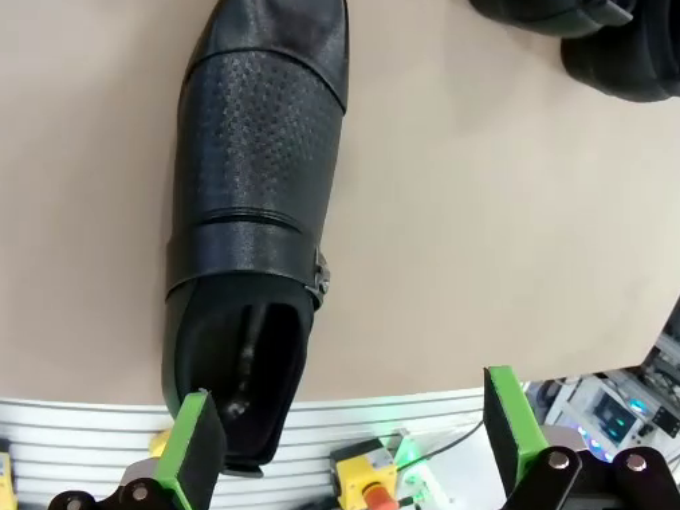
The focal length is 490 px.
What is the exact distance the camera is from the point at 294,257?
0.747 ft

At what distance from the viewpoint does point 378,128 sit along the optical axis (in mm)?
313

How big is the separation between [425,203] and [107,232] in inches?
8.84

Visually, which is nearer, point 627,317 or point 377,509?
point 377,509

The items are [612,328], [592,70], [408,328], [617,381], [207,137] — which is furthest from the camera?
[617,381]

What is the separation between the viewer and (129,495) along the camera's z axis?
0.296ft

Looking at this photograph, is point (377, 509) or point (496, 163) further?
point (377, 509)

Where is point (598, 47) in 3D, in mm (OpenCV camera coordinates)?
(195, -156, 309)

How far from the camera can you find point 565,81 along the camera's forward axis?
1.233 feet

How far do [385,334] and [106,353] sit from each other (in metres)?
0.23

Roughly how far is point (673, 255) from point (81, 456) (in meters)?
0.91

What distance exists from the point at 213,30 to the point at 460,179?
0.22 m

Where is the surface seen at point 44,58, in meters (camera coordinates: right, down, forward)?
(-0.148, -0.098, 0.200)

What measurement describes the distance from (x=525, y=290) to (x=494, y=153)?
176 mm

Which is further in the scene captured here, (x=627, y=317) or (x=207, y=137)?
(x=627, y=317)

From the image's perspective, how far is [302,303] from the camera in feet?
0.76

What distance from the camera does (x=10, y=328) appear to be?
0.822 ft

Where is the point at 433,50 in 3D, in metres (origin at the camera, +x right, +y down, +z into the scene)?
(0.063, -0.137, 0.304)

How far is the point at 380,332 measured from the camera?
0.41 metres

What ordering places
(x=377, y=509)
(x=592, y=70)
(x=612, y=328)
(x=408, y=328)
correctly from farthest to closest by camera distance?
1. (x=612, y=328)
2. (x=377, y=509)
3. (x=408, y=328)
4. (x=592, y=70)

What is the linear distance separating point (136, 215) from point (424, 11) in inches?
8.65

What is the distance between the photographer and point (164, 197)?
0.876ft

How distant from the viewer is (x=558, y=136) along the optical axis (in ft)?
1.32
